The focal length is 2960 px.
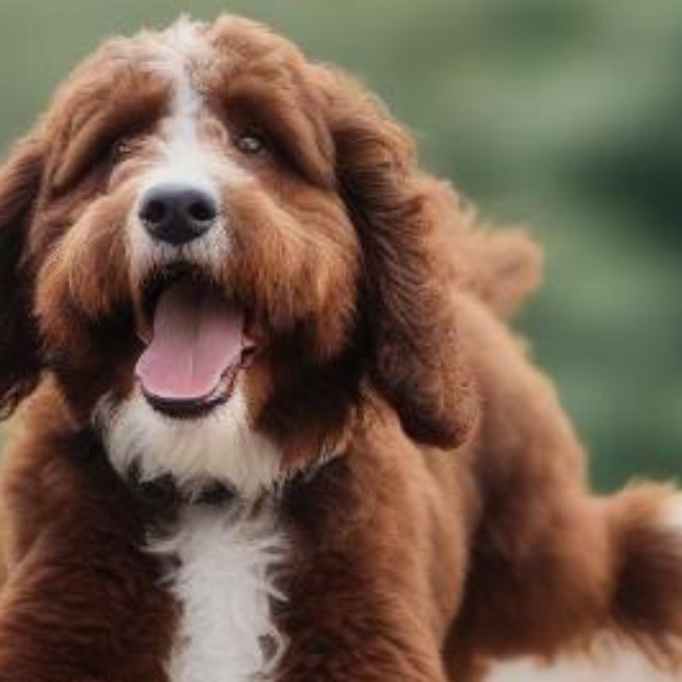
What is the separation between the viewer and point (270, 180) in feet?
16.6

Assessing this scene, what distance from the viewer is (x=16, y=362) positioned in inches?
216

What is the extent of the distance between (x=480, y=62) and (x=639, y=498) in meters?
20.4

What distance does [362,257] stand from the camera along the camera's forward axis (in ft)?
17.4

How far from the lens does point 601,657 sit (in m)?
6.84

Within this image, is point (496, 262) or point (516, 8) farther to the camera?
point (516, 8)

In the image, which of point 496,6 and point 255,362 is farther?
point 496,6

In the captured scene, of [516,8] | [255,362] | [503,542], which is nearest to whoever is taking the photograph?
[255,362]

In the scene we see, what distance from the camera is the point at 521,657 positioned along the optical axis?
21.5 ft

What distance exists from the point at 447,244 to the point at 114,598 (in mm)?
1033

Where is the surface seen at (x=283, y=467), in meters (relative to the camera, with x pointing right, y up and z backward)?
(-0.10, -0.22, -5.20)

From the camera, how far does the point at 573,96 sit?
26848 millimetres

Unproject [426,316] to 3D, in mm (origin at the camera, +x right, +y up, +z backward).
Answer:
(153, 43, -5288)

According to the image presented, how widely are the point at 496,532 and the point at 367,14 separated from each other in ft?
67.6

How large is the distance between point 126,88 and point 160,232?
397mm

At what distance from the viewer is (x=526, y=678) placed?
59.8 ft

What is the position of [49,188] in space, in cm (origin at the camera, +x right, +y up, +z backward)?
(-52, 27, -526)

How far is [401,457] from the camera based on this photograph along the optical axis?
5532 mm

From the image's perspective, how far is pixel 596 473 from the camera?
28.0 m

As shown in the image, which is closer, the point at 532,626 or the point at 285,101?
the point at 285,101

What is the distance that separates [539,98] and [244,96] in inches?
865

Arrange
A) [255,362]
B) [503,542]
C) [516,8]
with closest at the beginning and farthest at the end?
[255,362] → [503,542] → [516,8]

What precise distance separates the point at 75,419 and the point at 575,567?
5.27 ft
